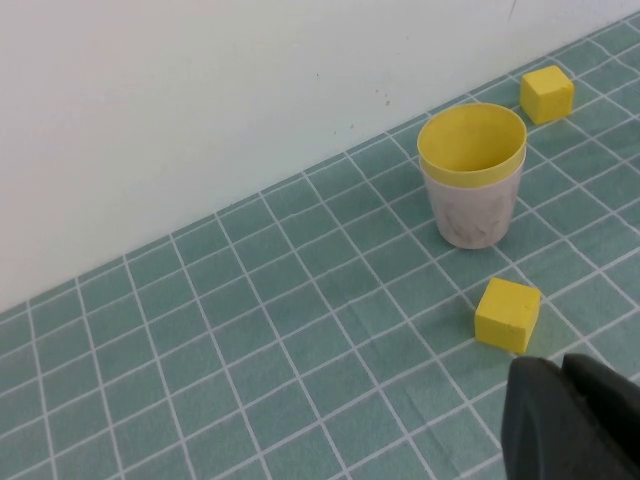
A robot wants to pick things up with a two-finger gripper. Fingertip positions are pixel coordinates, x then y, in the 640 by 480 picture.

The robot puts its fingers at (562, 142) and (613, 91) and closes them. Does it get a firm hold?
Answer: No

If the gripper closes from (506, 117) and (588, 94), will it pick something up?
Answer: Yes

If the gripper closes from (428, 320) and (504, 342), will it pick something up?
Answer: No

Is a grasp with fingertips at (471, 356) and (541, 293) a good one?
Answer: Yes

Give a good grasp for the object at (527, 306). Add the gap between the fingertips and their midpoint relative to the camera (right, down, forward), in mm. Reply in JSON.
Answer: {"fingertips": [[469, 312], [548, 337]], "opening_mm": 58, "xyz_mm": [137, 58, 451]}

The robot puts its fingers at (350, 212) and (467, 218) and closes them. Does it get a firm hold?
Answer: No

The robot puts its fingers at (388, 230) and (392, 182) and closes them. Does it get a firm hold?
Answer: No

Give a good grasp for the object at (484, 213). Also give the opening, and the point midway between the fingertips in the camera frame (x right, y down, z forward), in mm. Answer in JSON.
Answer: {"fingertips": [[411, 186], [533, 187]], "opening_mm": 89, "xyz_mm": [112, -45, 460]}

